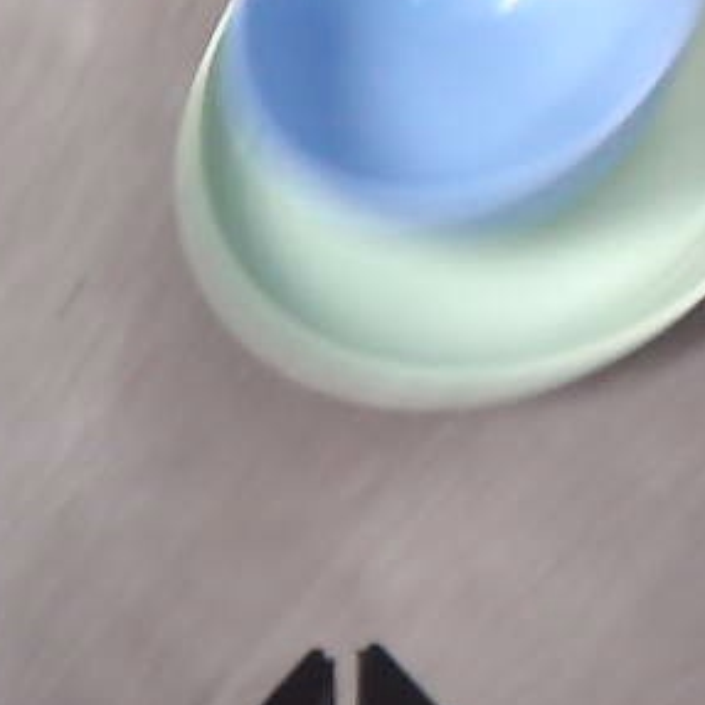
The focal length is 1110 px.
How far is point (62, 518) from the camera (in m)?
0.366
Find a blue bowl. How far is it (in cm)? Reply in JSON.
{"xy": [481, 16], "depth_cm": 36.7}
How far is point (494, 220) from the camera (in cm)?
32.4
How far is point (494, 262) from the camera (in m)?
0.343
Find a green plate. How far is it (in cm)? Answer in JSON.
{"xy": [518, 284], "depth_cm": 33.6}
